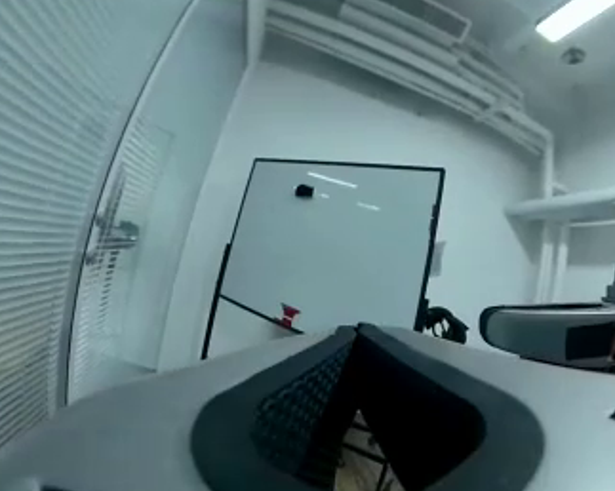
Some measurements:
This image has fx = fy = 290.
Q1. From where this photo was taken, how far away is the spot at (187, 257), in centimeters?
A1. 195 centimeters

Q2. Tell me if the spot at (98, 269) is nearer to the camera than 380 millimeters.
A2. No

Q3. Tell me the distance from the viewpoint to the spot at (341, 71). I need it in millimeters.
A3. 2185 millimeters

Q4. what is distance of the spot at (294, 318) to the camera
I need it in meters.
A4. 1.48 meters

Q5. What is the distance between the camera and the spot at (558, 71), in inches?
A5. 70 inches

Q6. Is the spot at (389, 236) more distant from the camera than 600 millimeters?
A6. Yes

